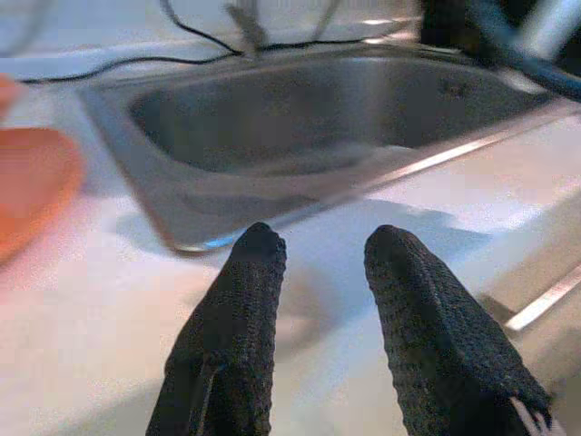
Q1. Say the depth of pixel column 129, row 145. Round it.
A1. About 11 inches.

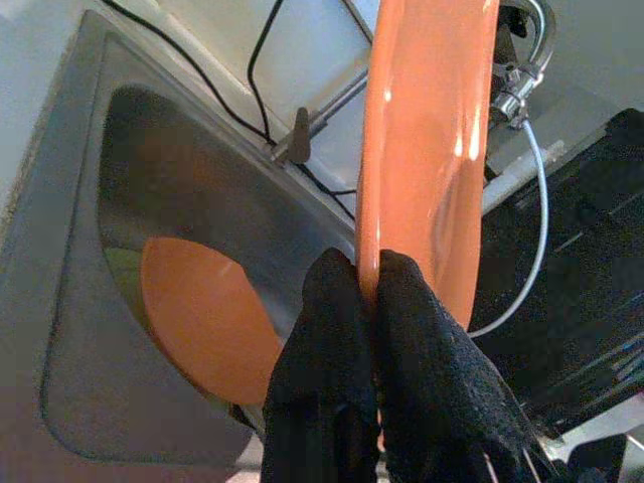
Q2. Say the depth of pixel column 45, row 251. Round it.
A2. About 6 inches.

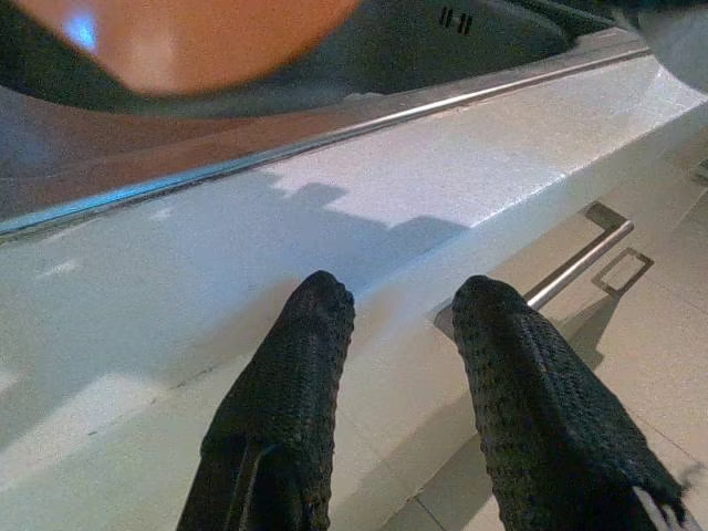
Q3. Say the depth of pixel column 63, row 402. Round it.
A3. About 4 inches.

